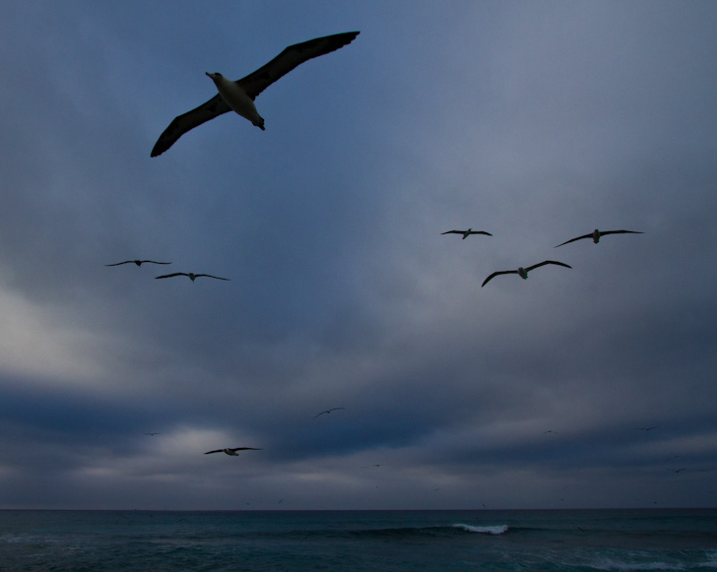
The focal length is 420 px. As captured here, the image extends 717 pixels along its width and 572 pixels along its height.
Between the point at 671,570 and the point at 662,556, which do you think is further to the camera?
the point at 662,556

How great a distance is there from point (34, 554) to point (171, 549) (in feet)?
35.9

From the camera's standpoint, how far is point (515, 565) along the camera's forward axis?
3119 centimetres

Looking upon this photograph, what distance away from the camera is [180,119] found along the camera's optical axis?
11.8 meters

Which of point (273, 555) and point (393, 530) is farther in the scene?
point (393, 530)

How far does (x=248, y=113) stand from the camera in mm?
11378

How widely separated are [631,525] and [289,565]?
78144 millimetres

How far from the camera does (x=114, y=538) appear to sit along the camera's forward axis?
170ft

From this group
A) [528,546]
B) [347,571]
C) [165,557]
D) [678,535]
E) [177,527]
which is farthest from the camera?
[177,527]

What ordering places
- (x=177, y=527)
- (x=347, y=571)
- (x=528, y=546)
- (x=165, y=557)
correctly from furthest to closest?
(x=177, y=527) → (x=528, y=546) → (x=165, y=557) → (x=347, y=571)

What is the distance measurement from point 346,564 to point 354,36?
33.9 metres

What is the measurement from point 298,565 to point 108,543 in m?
27.8

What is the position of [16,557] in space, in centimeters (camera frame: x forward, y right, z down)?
(3227, -2708, 2141)

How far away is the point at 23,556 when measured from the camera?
32801 mm

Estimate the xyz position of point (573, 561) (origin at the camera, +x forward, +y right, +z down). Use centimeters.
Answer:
(3369, 1723, 2207)

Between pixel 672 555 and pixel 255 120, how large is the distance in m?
49.4

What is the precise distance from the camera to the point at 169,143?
12177 millimetres

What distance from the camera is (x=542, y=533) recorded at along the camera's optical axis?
197 feet

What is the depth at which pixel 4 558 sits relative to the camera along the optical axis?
3177cm

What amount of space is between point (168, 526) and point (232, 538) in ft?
112

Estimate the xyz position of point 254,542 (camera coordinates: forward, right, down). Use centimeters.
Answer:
(4743, -1198, 2938)

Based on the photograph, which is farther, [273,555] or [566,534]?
[566,534]

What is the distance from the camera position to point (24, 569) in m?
27.1
